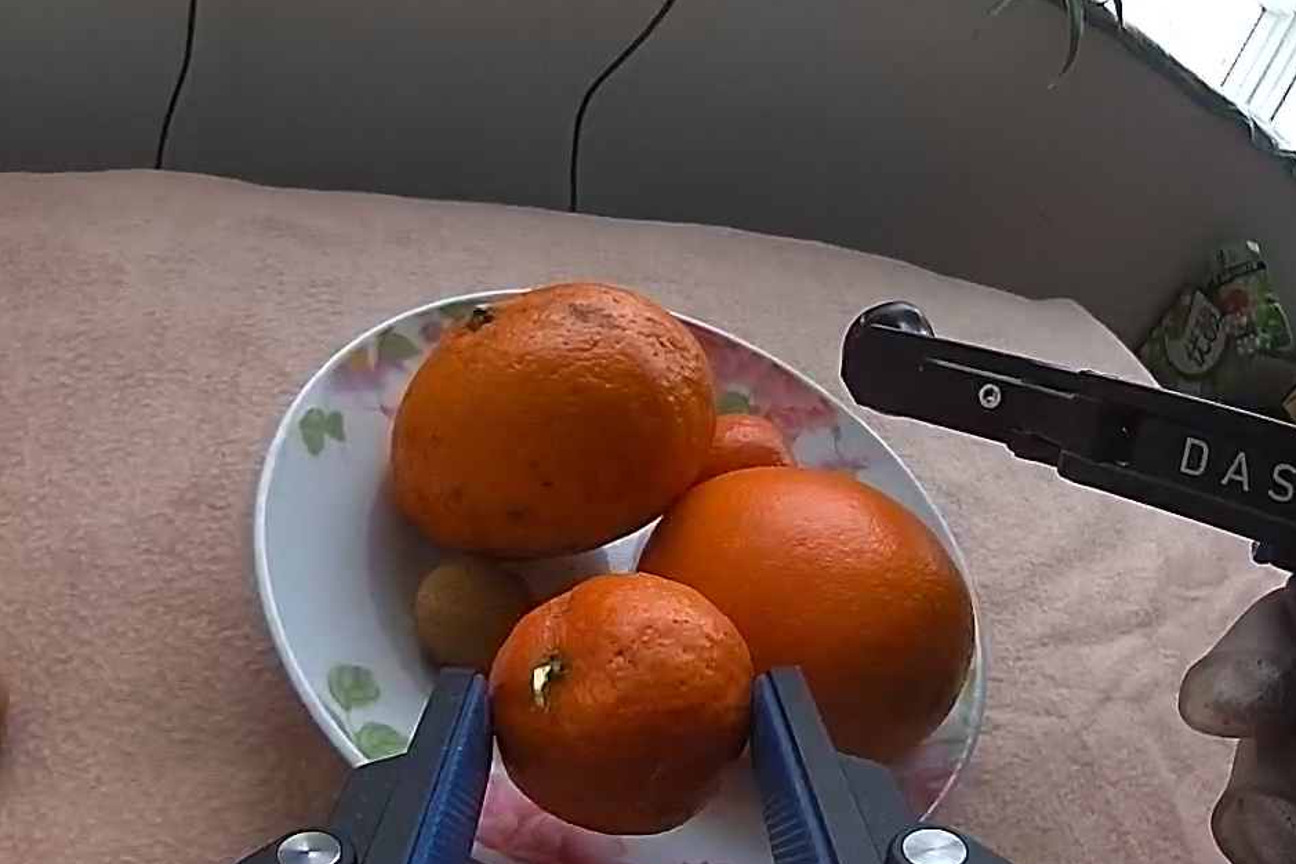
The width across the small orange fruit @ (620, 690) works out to 4 cm.
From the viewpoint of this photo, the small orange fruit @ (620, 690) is 11 cm away.
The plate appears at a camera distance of 17 cm.
